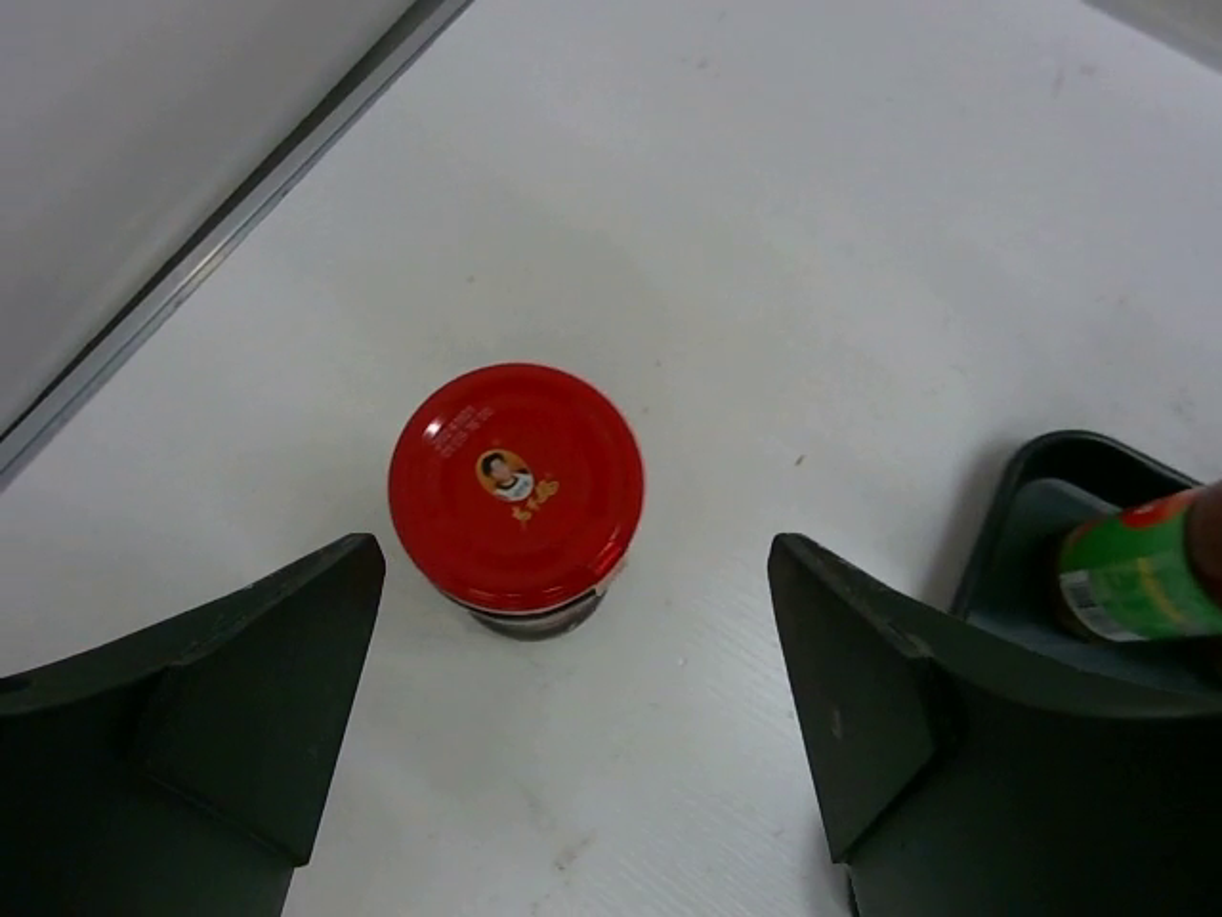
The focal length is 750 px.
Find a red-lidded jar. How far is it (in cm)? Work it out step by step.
Position in the image: (516, 467)
Endpoints: (453, 599), (580, 381)
Apparent size = sqrt((580 - 453)^2 + (599 - 381)^2) = 252 px
True size: about 6.5 cm
Depth = focal length * true size / apparent size = 750 * 6.5 / 252 = 19.3 cm
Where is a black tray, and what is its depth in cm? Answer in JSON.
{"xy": [1072, 476], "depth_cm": 33.8}
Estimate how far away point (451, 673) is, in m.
0.306
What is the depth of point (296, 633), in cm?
10.9
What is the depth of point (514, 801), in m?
0.293
